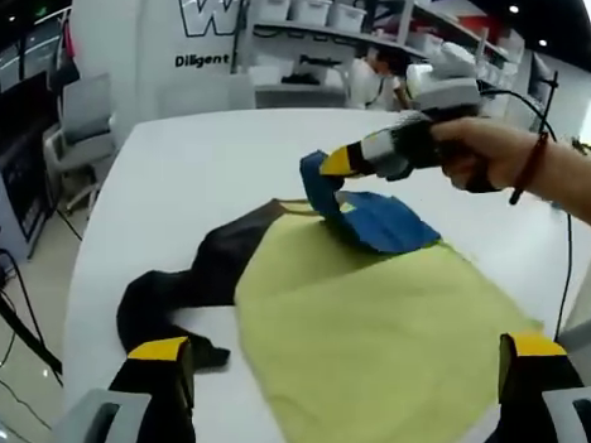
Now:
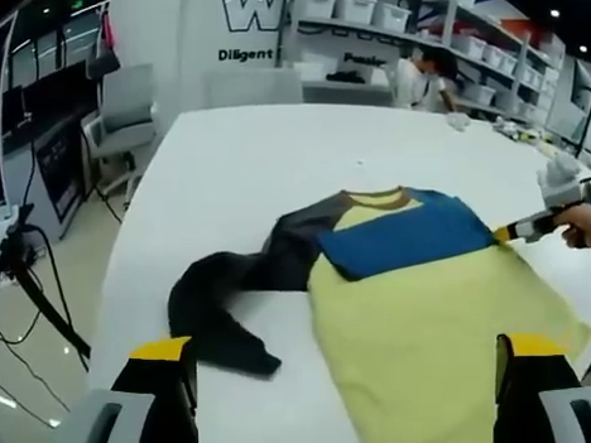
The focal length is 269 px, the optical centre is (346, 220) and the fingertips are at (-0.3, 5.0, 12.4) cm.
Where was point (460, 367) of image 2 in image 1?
[397, 373]
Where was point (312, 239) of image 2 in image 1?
[239, 251]
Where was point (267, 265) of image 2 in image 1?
[196, 281]
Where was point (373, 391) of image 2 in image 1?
[302, 403]
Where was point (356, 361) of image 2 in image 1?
[284, 374]
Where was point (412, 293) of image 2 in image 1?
[345, 300]
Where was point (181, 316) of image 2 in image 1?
[128, 334]
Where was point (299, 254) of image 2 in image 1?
[226, 268]
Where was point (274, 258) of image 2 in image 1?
[202, 273]
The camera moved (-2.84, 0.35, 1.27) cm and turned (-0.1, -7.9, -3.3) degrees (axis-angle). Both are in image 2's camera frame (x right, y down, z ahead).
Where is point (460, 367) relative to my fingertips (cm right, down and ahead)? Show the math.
In image 1: (397, 373)
Lens distortion: too large to triangulate
Depth: about 22.8 cm
Right of the camera: about 11.8 cm
Down from the camera: about 15.2 cm
From the fingertips = (right, down, depth) - fingertips = (11.8, 15.2, 22.8) - (-0.3, 5.0, 12.4) = (12.1, 10.2, 10.4) cm
Between the fingers? no
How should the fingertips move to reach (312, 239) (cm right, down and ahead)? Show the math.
In image 1: (239, 251)
Lens distortion: too large to triangulate
Depth: about 35.3 cm
Right of the camera = (x - centre x) * depth / focal length = (312 - 346) * 35.3 / 269 = -4.5 cm
Down from the camera = (y - centre y) * depth / focal length = (239 - 220) * 35.3 / 269 = 2.5 cm
From the fingertips = (right, down, depth) - fingertips = (-4.5, 2.5, 35.3) - (-0.3, 5.0, 12.4) = (-4.2, -2.5, 22.9) cm
Between the fingers? no
